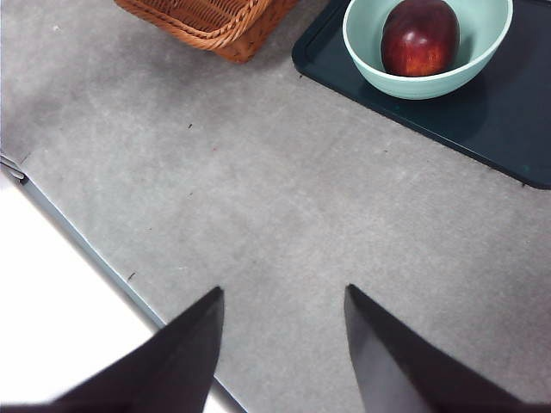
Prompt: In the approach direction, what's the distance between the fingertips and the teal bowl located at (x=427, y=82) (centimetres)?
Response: 18.7 centimetres

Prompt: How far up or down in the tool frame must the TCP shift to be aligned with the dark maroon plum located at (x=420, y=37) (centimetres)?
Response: 8.4 centimetres up

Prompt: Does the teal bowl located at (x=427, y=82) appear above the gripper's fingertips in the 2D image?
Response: yes

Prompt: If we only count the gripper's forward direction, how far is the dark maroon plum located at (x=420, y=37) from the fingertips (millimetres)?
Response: 210 millimetres

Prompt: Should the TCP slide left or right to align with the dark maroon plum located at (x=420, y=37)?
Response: right

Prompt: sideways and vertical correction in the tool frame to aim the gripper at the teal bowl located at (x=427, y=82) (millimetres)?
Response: 103 millimetres right / 53 millimetres up

